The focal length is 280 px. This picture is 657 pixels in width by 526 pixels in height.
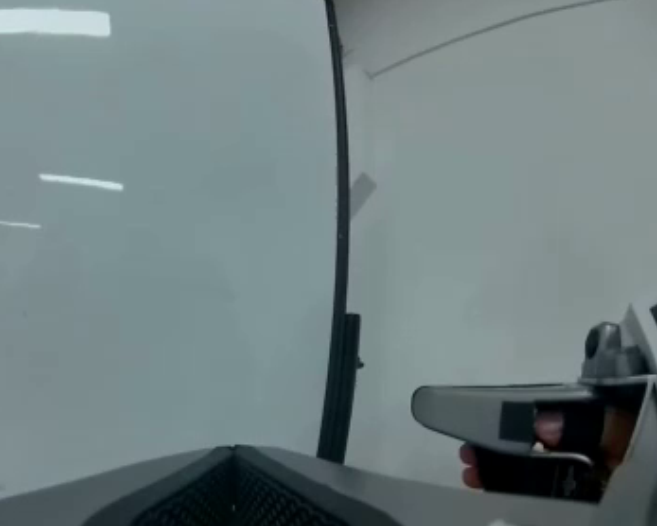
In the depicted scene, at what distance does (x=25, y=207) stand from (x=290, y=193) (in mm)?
239

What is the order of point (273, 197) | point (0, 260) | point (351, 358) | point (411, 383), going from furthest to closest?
point (411, 383), point (351, 358), point (273, 197), point (0, 260)

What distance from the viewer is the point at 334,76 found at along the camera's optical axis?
0.400 meters

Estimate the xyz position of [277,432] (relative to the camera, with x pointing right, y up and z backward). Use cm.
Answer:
(-4.2, -16.5, -24.7)

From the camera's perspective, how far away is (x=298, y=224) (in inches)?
11.85

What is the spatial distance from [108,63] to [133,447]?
12.94 inches

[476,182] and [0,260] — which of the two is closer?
[0,260]

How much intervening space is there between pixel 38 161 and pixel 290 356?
276mm

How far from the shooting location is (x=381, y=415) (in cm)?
82.3

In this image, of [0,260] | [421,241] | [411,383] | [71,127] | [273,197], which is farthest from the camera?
[421,241]

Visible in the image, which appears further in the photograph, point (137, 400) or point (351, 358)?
point (351, 358)

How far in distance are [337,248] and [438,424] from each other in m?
0.231

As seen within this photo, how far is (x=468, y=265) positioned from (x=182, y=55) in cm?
81.5

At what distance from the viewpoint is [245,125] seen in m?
0.272

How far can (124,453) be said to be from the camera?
0.144m

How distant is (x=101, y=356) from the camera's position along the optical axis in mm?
148

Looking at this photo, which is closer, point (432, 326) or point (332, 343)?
point (332, 343)

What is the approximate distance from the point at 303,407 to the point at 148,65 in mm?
370

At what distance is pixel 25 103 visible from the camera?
128 mm

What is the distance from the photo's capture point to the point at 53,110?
0.475 feet

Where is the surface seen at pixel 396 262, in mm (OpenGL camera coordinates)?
(214, 5, -935)

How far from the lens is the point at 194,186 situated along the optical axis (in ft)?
0.732

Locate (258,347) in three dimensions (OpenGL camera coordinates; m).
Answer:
(-0.061, -0.076, -0.246)
